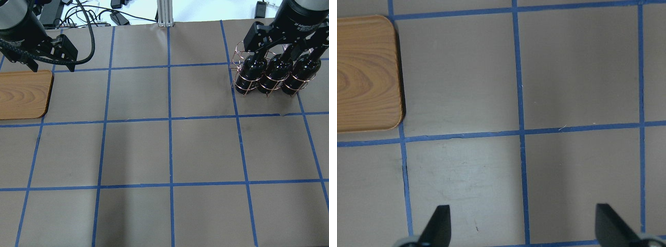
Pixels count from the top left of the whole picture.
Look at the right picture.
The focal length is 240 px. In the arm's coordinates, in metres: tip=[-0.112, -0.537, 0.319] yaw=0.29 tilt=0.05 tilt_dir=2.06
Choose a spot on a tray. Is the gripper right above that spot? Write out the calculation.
Tray: at (365, 72)
Going straight down, the gripper lands at: (510, 143)
Offset right in the picture: about -0.285 m
Offset up in the picture: about 0.144 m
Picture right, in the arm's axes = (cos(yaw), sin(yaw)) = (cos(0.29), sin(0.29)) = (0.958, 0.286)
Picture up, in the arm's axes = (-sin(yaw), cos(yaw)) = (-0.286, 0.958)
Move = offset right * picture right + offset up * picture up = -0.285 * (0.958, 0.286) + 0.144 * (-0.286, 0.958) = (-0.314, 0.056) m
Target = tip + move = (-0.112, -0.537) + (-0.314, 0.056) = (-0.426, -0.481) m
Distance to move = sqrt((-0.314)^2 + 0.056^2) = 0.319 m
Lined up (within 0.02 m)? 0.319 >= 0.02, so no
